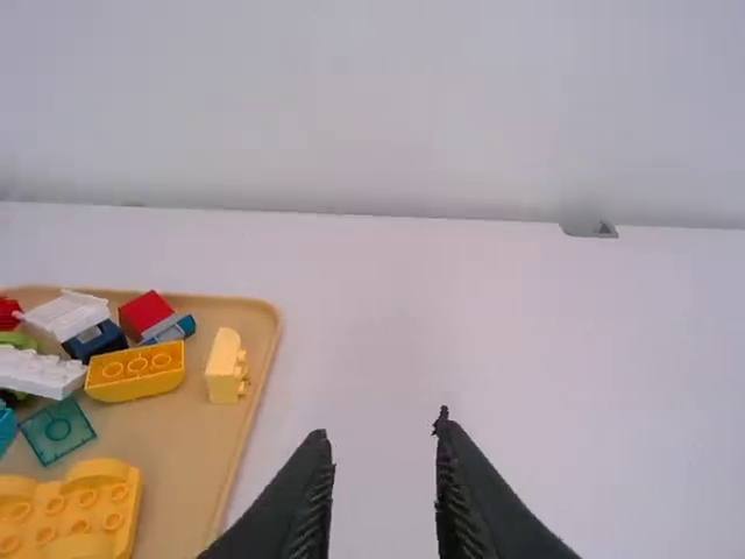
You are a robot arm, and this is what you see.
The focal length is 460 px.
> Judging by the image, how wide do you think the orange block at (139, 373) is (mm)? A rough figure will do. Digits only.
40
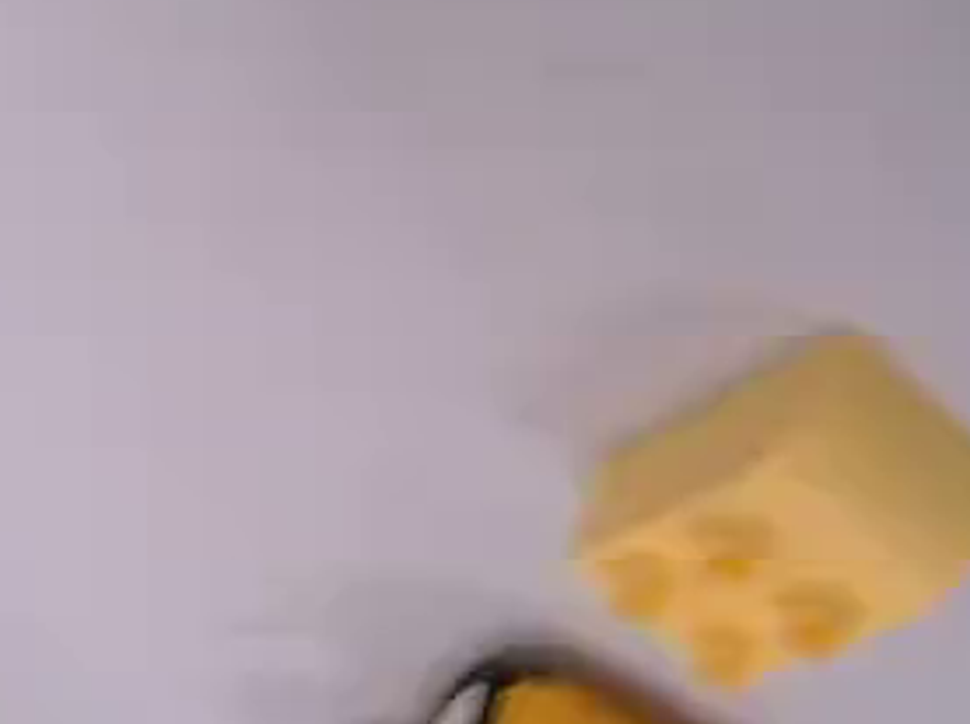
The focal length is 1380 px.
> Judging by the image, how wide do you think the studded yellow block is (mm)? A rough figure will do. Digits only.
49
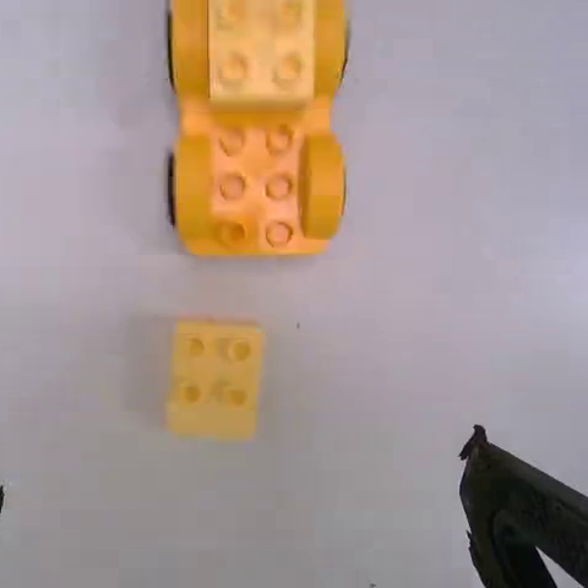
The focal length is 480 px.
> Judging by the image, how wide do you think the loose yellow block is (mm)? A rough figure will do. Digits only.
33
